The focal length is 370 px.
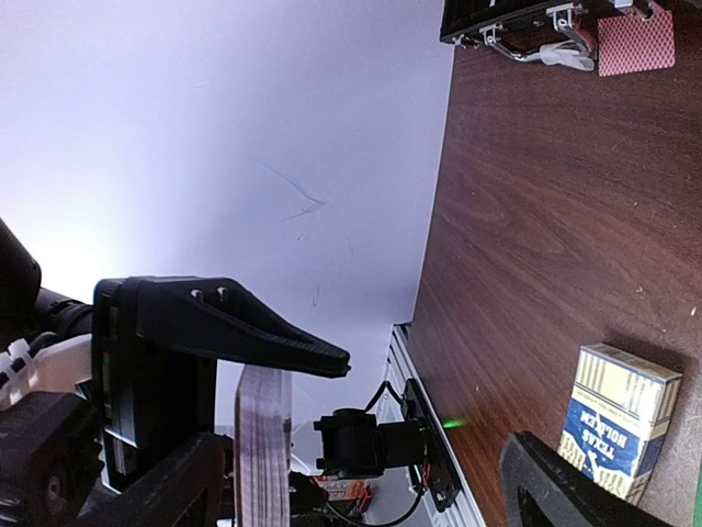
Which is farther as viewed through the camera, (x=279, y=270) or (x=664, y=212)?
(x=279, y=270)

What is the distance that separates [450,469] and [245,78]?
54.2cm

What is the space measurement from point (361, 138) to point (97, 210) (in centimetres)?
40.9

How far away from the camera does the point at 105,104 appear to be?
0.406m

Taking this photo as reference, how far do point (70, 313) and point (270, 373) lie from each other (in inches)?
4.76

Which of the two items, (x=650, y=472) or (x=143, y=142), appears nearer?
(x=650, y=472)

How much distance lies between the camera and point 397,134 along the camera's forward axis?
481 millimetres

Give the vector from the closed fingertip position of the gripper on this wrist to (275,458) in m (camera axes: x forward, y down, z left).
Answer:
(-0.001, -0.001, 0.024)

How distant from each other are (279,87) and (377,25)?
0.153m

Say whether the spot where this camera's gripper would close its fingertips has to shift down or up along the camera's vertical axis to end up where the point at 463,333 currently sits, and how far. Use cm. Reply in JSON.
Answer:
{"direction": "down", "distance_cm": 2.4}

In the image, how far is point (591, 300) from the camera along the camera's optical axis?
20.9 cm

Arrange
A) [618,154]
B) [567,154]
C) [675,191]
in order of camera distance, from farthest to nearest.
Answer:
[567,154] > [618,154] > [675,191]

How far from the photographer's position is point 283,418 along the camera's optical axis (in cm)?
9.2

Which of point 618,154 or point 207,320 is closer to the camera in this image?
point 207,320

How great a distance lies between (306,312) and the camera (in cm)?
58.7

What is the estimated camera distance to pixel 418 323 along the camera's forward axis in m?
0.529

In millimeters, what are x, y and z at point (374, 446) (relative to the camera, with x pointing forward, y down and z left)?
(416, 226, -22)

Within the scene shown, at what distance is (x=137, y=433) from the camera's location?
0.390 ft

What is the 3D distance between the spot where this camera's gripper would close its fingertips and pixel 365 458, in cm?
35.4

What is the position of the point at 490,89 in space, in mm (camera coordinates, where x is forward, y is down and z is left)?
(330, -171, -134)

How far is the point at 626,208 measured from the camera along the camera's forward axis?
17.9cm

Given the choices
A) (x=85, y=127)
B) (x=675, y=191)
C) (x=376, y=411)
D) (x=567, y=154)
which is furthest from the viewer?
(x=376, y=411)

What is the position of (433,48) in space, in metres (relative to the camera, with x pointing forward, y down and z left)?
(0.434, -0.282, -0.103)

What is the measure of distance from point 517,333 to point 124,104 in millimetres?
545

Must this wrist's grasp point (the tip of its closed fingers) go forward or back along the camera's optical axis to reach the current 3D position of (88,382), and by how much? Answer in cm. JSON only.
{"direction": "forward", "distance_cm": 3.0}

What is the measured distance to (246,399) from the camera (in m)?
0.095

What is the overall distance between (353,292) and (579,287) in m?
0.394
